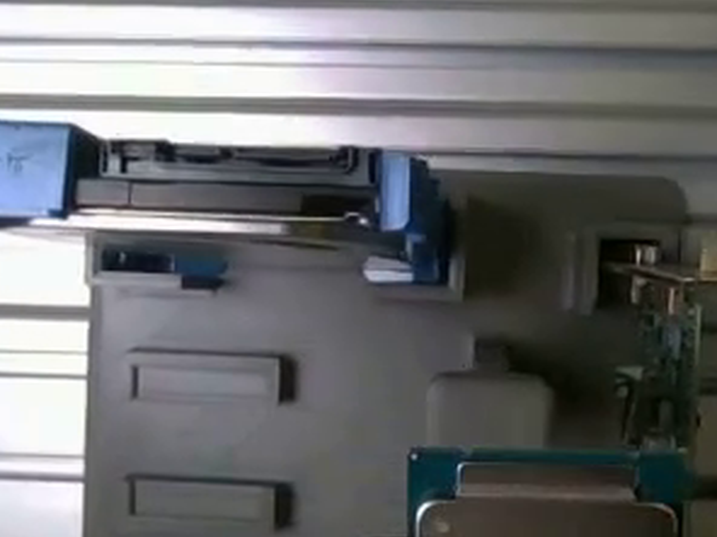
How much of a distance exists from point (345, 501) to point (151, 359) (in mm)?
87

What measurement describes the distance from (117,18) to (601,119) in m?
0.186

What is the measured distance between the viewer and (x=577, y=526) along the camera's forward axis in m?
0.134

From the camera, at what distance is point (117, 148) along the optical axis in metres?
0.210

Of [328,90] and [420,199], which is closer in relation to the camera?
[420,199]

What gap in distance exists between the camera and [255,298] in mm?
356

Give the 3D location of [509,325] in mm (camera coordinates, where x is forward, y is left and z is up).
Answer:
(343, -55, -21)

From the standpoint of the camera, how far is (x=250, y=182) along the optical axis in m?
0.207

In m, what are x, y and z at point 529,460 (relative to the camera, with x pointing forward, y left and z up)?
(0.146, -0.027, -0.030)

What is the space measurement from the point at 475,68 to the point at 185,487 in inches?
7.33

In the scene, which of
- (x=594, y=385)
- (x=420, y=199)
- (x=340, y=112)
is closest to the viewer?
(x=420, y=199)

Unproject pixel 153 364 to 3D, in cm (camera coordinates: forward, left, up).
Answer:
(35.2, 7.3, -3.5)

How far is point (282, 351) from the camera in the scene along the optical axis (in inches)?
13.94

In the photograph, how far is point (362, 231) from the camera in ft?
0.691

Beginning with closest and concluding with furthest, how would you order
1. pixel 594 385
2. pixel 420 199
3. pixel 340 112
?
pixel 420 199 < pixel 594 385 < pixel 340 112

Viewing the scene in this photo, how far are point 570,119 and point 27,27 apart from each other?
208 mm

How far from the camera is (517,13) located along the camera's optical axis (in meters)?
0.352

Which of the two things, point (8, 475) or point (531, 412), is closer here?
point (531, 412)

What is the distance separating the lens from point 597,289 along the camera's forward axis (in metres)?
0.305

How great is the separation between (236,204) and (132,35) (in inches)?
7.52

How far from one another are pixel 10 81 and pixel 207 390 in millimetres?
142

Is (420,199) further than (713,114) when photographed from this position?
No

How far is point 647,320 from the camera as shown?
1.000 feet
